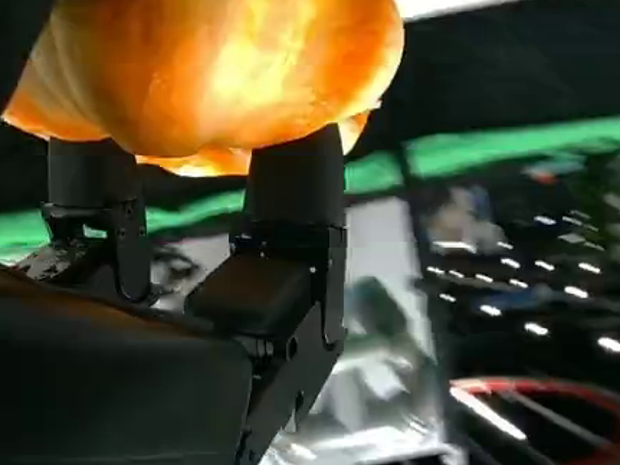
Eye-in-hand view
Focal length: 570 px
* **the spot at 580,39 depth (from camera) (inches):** 28.9
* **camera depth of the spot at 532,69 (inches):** 29.2
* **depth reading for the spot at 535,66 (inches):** 29.1
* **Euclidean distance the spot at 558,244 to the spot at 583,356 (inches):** 29.7
